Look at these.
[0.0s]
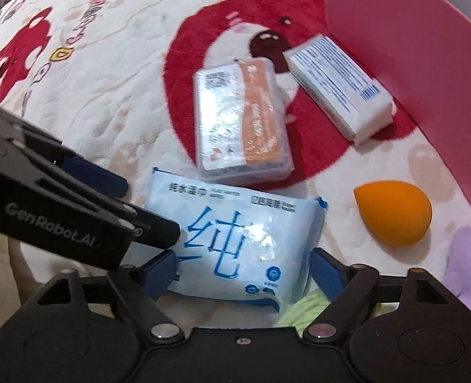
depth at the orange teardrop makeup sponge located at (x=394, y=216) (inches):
5.4
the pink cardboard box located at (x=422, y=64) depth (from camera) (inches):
5.0
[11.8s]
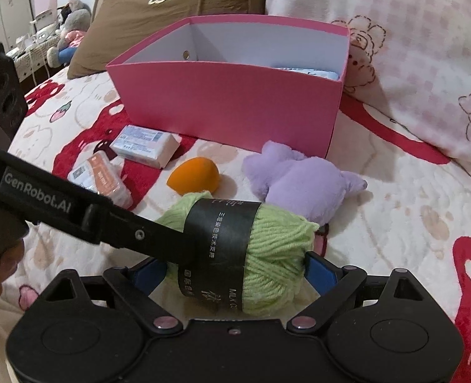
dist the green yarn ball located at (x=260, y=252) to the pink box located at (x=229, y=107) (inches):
6.2
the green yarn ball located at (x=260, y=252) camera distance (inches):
4.6
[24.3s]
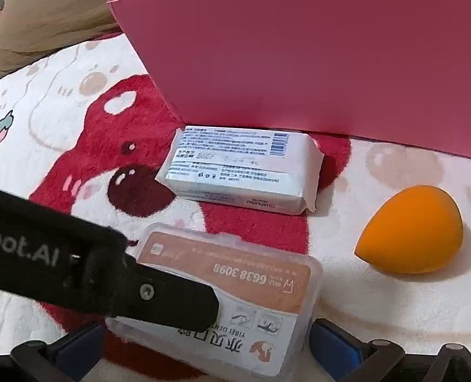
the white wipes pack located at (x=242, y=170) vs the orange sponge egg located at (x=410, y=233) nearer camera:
orange sponge egg
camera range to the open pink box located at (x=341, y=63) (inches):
6.1
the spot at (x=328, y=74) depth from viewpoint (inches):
6.5
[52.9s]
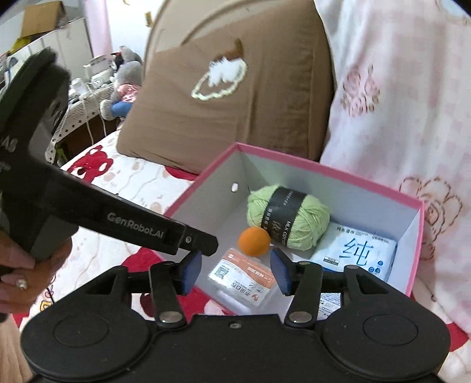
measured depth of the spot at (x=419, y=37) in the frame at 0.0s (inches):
4.5
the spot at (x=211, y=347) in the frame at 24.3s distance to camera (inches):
4.2
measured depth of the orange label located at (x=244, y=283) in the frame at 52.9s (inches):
10.1
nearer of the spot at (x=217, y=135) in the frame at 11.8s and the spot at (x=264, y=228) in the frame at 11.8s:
spot at (x=264, y=228) in the frame at 11.8s
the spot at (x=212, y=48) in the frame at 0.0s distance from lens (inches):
8.5
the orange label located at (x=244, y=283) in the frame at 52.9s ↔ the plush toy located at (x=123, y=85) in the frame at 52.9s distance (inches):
45.2
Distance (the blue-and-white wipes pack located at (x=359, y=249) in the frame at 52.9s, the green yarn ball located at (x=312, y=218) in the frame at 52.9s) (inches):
3.2
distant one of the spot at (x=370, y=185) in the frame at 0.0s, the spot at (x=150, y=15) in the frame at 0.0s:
spot at (x=150, y=15) in the frame at 0.0s
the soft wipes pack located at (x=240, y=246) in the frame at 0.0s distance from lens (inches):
5.6
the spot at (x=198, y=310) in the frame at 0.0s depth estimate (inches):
6.2
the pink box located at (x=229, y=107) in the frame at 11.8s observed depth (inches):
8.8
